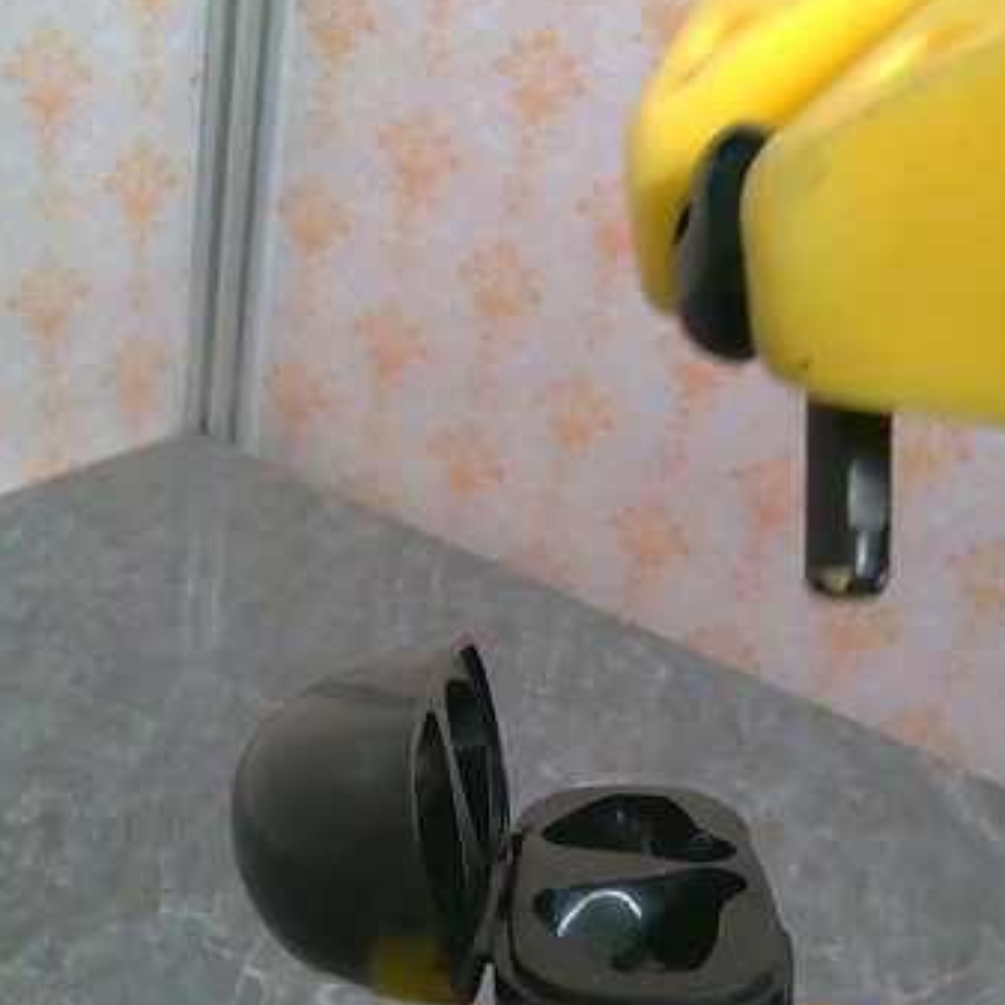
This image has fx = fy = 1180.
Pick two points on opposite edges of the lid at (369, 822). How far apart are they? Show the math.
Physical span ≈ 2.2 cm
Opposite edges: (369, 663), (369, 985)
Apparent span = 985 - 663 = 322 px
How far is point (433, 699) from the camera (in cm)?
7.9
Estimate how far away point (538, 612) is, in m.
0.72
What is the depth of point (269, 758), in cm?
7.6
